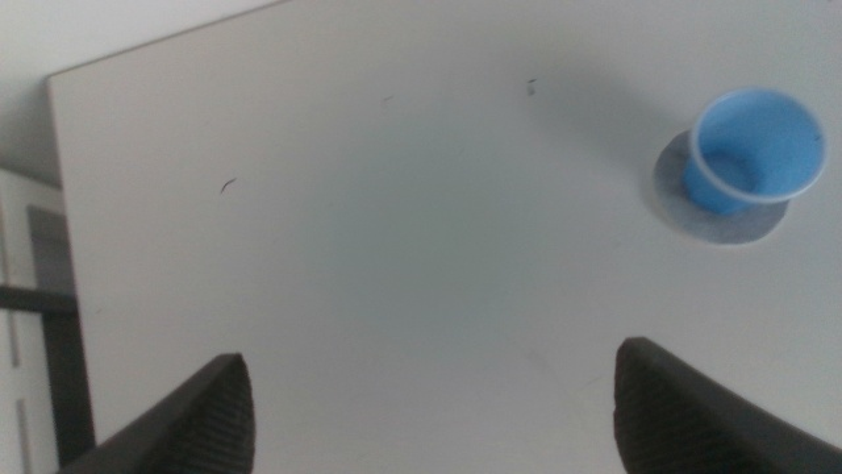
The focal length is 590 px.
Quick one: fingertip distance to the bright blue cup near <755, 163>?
14.2 in
